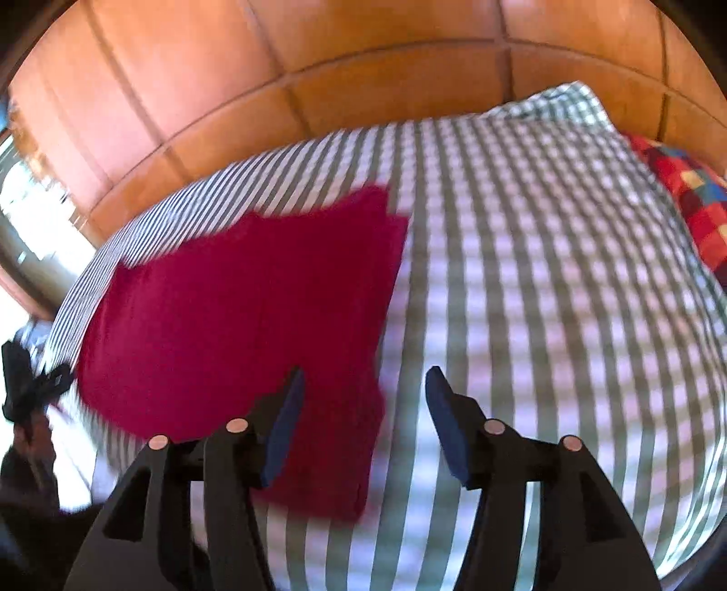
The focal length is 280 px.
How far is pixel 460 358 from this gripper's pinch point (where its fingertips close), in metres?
0.065

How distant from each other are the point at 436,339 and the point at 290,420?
10.9 cm

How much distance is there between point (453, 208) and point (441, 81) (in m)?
0.304

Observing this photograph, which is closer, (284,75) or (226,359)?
(226,359)

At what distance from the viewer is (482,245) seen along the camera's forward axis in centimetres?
20.4

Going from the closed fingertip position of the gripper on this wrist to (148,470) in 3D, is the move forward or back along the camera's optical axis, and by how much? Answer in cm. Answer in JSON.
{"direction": "back", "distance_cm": 7.8}

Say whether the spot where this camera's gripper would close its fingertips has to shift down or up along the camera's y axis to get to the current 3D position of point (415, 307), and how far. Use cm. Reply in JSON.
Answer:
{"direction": "up", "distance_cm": 3.6}

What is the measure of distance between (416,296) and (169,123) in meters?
0.682

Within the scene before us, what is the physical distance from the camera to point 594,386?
12.3 cm

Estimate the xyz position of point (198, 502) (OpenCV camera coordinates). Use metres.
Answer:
(-0.119, 0.141, 0.141)

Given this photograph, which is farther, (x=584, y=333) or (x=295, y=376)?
(x=584, y=333)

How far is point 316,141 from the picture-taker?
1.371 feet

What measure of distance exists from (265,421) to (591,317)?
0.660ft

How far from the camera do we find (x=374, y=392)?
0.162 meters

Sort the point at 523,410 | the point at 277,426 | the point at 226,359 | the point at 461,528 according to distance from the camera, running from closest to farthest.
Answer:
the point at 277,426 → the point at 461,528 → the point at 523,410 → the point at 226,359

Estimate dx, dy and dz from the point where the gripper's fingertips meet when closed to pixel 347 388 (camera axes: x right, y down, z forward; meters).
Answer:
(-0.011, 0.013, 0.035)

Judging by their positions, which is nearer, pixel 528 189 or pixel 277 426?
pixel 277 426

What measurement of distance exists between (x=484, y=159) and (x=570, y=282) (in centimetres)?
18.7

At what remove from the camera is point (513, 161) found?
0.261 meters

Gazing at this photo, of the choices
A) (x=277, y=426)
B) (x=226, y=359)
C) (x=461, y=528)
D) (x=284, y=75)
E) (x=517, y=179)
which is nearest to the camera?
(x=277, y=426)

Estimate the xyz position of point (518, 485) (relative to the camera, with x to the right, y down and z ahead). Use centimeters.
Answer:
(3.7, 4.3, 5.0)

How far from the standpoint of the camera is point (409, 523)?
0.382ft

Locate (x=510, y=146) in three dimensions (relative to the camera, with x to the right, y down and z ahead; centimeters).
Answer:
(18.6, -20.3, 28.0)

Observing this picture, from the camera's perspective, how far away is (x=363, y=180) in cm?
30.0

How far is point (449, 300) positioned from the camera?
0.607 ft

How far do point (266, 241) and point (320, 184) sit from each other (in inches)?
4.56

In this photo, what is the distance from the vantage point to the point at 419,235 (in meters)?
0.226
